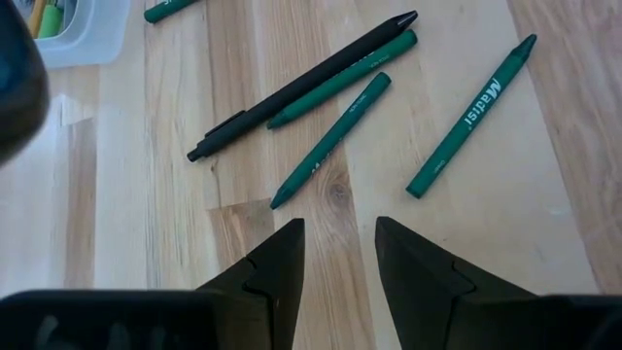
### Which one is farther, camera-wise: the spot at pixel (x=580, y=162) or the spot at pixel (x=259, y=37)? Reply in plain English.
That would be the spot at pixel (x=259, y=37).

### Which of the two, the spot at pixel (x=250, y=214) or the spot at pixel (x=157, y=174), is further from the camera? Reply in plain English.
The spot at pixel (x=157, y=174), it's more distant.

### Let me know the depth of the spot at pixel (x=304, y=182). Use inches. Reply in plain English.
It's about 6.4 inches away.

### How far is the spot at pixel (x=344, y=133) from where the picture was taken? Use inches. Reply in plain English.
I'd estimate 6.3 inches.

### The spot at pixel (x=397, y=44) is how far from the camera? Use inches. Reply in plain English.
The depth is 6.1 inches.

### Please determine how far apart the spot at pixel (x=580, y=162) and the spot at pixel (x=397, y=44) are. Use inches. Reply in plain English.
About 3.7 inches, straight-line.

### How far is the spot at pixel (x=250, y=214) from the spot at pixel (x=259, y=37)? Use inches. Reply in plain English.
Roughly 4.2 inches.

